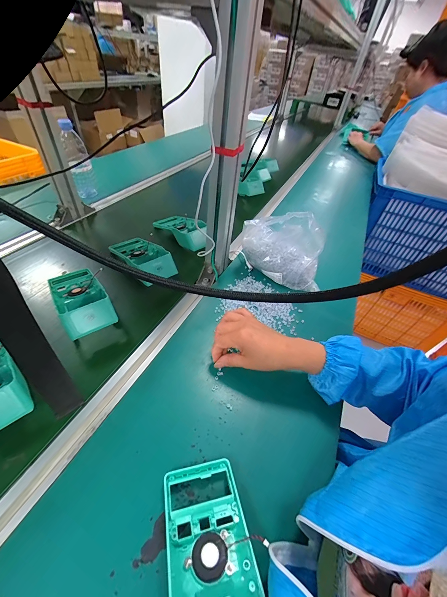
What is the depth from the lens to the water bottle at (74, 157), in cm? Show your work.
Edge pixels: (64, 118), (92, 201)
True size across the line of sight ≈ 25.9 cm
Size in pixels = √((92 - 64)² + (201 - 118)²) = 88 px
Focal length ≈ 250 px
Distance = focal length · true size / size in pixels = 250 · 25.9 / 88 = 73.6 cm
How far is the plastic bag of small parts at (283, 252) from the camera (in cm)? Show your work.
Edge pixels: (241, 246), (324, 246)
True size across the line of sight ≈ 18.2 cm
Size in pixels = 324 - 241 = 83 px
Distance = focal length · true size / size in pixels = 250 · 18.2 / 83 = 54.8 cm
